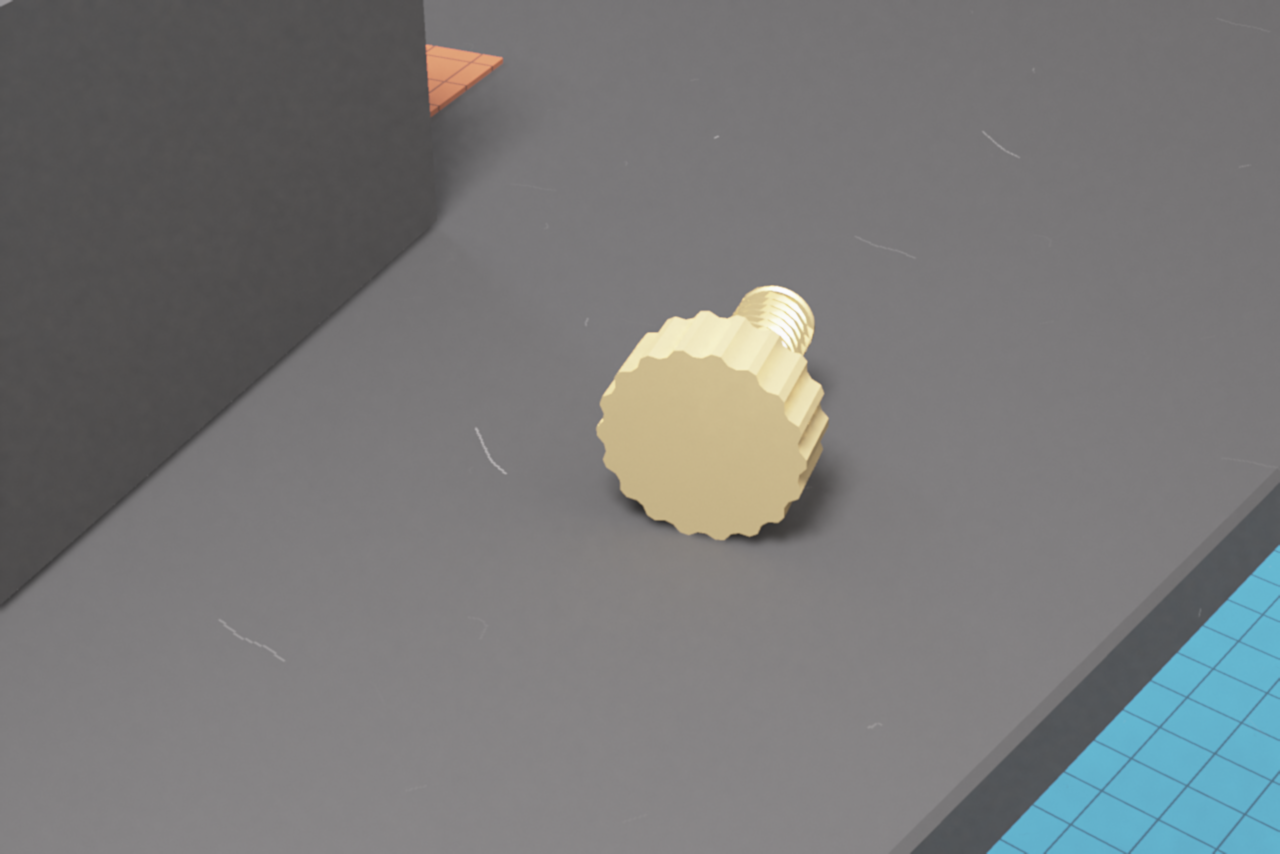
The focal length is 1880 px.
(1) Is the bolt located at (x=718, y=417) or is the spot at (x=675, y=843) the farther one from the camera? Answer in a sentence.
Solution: The bolt located at (x=718, y=417) is the farther one.
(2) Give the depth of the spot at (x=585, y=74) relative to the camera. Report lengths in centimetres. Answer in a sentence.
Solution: It's roughly 65.0 cm from the lens.
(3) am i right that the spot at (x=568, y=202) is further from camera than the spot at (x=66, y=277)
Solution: Yes
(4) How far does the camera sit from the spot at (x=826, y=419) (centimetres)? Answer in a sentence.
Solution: That's 41.4 cm.
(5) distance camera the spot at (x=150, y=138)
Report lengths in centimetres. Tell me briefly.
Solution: 41.2 cm.
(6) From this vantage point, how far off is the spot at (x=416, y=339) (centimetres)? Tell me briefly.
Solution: Around 49.6 cm.
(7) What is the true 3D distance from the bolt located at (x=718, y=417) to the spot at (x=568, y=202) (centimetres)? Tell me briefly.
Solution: Looks like 17.9 cm.
